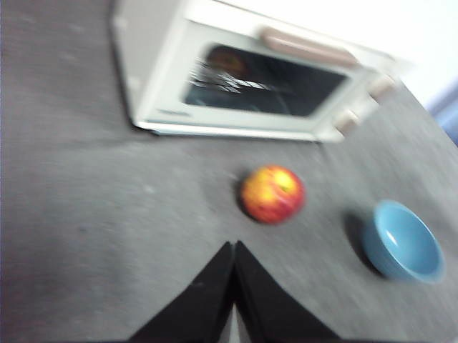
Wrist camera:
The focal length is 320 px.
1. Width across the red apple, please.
Approx. 7.9 cm.
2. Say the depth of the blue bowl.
Approx. 51.6 cm.
